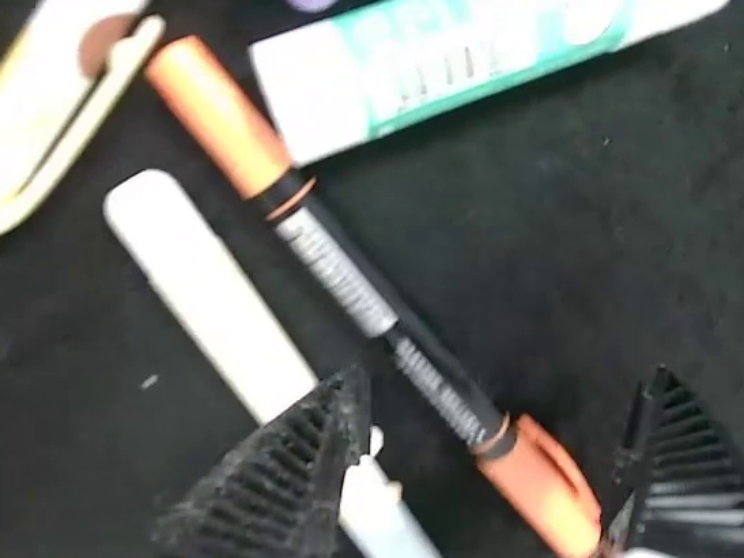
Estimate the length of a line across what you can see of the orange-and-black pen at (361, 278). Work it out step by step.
Real size ≈ 14.4 cm
Endpoints: (159, 51), (596, 542)
Size in pixels = √((596 − 159)² + (542 − 51)²) = 657 px
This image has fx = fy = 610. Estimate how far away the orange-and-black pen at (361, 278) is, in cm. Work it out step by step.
Distance = focal length × real size / size in pixels = 610 × 14.4 / 657 = 13.4 cm
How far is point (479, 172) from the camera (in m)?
0.129
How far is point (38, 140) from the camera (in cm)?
10.3
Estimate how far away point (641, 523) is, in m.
0.088
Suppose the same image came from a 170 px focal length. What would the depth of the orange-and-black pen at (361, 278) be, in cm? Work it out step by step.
Distance = focal length × real size / size in pixels = 170 × 14.4 / 657 = 3.7 cm
